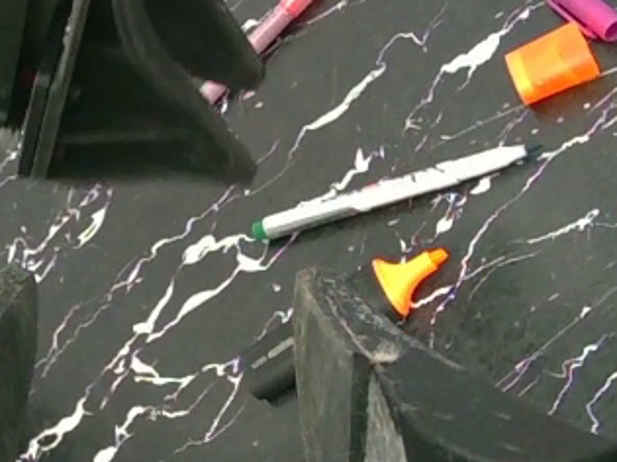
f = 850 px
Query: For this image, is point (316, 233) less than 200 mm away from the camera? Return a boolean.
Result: False
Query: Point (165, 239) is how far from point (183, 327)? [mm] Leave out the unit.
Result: 57
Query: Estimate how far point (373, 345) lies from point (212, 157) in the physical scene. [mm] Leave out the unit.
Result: 206
